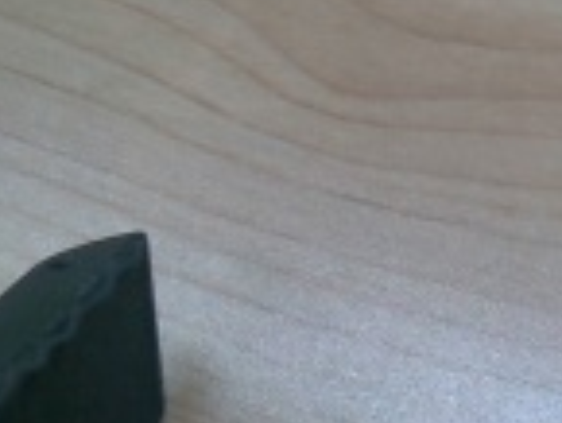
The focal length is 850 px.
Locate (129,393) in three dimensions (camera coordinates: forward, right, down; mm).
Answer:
(83, -14, 17)

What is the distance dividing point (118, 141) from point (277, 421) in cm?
4.8

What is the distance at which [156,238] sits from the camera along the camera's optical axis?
0.116 metres

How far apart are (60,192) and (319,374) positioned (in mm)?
45

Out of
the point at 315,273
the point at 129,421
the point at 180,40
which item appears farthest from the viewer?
the point at 180,40

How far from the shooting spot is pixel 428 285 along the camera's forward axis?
10.7 centimetres

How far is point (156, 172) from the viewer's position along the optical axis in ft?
0.398

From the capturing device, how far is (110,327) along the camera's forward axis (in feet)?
0.263

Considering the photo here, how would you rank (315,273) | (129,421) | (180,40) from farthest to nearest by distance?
1. (180,40)
2. (315,273)
3. (129,421)

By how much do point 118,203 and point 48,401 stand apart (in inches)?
2.03

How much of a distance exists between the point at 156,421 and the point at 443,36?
0.069 metres

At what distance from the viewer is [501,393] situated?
9.9cm

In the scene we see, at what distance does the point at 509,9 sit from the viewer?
0.127 metres

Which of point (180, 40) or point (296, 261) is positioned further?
point (180, 40)

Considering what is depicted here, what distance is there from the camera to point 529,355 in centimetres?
10.1

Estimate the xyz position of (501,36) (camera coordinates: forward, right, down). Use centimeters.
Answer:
(12.5, 3.4, -2.7)

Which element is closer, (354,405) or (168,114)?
(354,405)

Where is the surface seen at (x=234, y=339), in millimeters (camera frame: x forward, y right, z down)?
(107, -5, 16)

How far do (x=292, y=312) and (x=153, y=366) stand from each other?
0.021 m

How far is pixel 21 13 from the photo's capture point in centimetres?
14.0

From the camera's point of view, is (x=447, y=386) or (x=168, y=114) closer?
(x=447, y=386)

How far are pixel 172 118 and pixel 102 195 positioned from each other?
0.015 metres

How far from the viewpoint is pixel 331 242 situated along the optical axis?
11.2 cm
